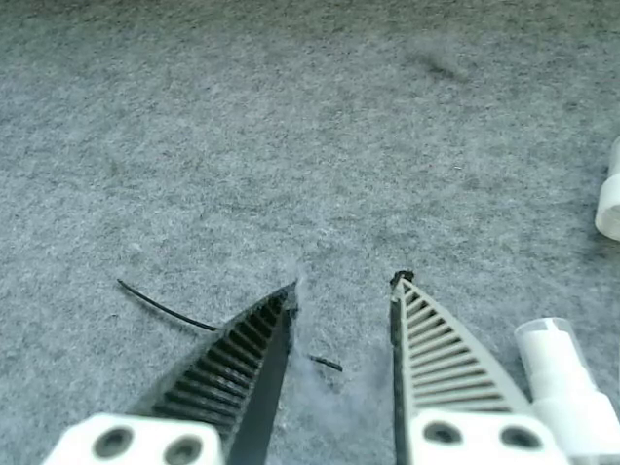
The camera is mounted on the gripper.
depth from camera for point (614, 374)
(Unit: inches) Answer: 5.7in
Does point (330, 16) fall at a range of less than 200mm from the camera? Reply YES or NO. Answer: NO
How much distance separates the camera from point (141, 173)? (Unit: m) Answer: 0.235m
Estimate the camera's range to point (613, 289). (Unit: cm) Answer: 15.9cm
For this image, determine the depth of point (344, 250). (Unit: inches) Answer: 7.4in
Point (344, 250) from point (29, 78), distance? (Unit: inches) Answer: 10.4in
